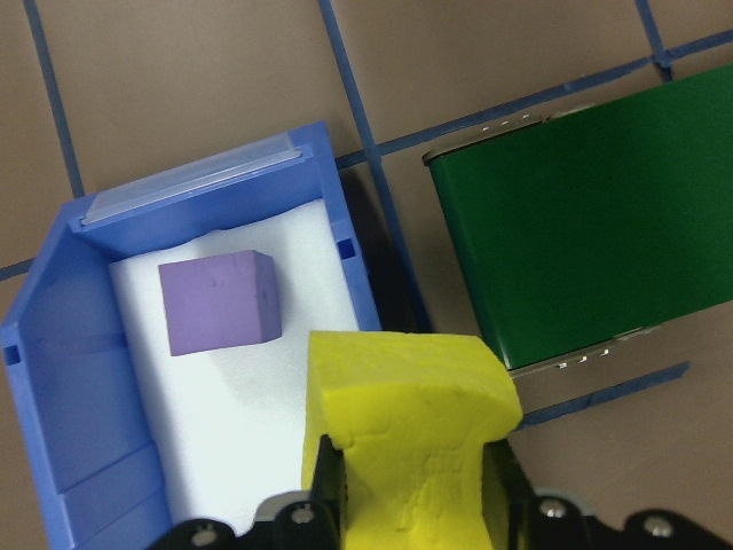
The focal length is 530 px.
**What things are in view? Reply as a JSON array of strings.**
["blue bin", "purple block", "yellow block", "green box", "blue tape lines", "black gripper"]

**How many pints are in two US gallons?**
16 pints

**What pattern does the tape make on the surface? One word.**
Grid

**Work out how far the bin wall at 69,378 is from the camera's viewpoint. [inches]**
12.5 inches.

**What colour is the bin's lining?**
White

